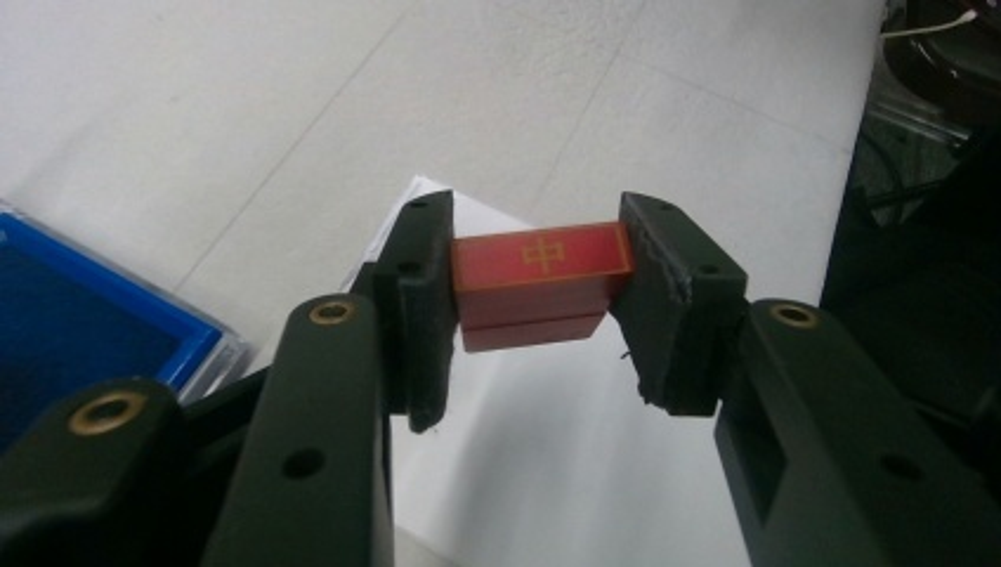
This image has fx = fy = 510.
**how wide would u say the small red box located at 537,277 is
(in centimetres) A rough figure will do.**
3 centimetres.

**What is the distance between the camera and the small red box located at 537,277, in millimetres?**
99 millimetres.

